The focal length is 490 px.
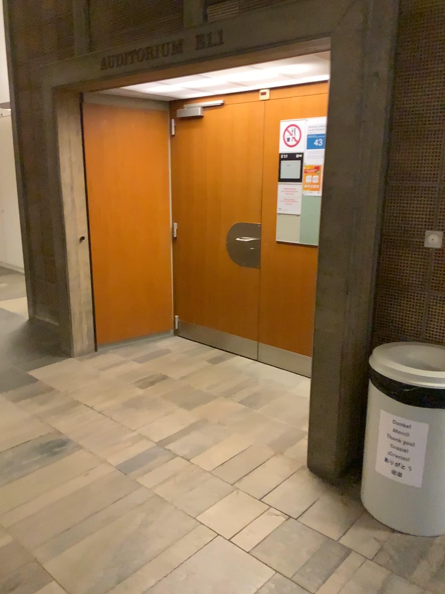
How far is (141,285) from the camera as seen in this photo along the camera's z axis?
4430 millimetres

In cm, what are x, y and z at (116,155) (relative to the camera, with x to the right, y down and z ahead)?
(-87, -111, 404)

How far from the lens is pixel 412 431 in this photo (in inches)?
79.5

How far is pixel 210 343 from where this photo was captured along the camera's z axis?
4.40 m

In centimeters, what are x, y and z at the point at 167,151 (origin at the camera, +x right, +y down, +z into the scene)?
(-48, -123, 435)

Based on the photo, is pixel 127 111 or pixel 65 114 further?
pixel 127 111

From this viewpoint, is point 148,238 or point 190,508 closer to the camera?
point 190,508

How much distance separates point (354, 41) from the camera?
82.1 inches

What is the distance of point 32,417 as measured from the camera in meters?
3.07

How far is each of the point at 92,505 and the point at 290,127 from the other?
8.79 ft

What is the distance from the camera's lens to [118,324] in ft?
14.4

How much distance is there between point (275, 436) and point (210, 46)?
86.6 inches

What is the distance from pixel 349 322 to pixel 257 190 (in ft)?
5.56

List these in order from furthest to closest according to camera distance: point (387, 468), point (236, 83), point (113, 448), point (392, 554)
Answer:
point (236, 83), point (113, 448), point (387, 468), point (392, 554)

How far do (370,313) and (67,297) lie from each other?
8.12ft

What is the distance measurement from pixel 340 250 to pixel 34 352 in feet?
9.68

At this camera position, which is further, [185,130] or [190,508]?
[185,130]

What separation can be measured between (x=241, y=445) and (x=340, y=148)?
1689mm

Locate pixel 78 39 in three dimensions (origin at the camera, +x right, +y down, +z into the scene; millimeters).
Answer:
(-1103, -1937, 3803)

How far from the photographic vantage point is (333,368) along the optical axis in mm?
2375

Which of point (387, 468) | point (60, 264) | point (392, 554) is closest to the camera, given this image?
point (392, 554)

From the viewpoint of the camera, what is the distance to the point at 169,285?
15.2 ft

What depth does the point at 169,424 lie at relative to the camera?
3031 millimetres
